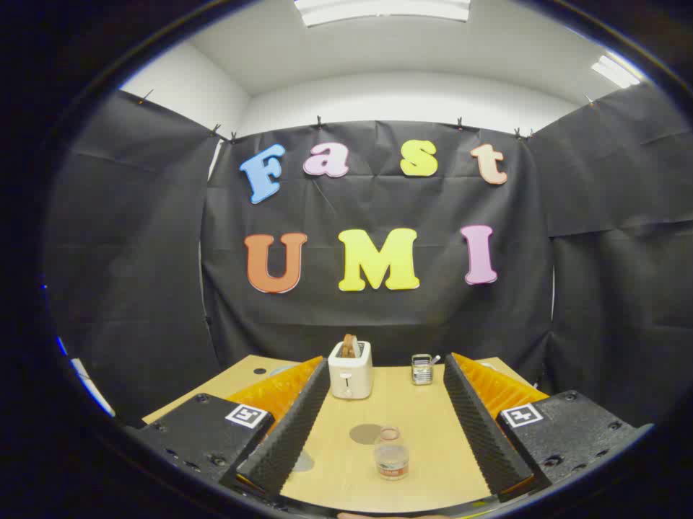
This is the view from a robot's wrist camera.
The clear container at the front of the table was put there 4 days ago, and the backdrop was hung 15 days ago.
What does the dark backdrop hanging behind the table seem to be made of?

It seems to be made of black fabric.

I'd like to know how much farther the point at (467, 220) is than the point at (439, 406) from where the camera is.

approx. 47.4 cm

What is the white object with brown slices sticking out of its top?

A toaster

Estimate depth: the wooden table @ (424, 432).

approx. 39.6 cm

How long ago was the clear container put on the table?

4 days ago

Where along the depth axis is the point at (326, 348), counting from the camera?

approx. 99.6 cm

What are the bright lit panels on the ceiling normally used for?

They are used to light up the room.

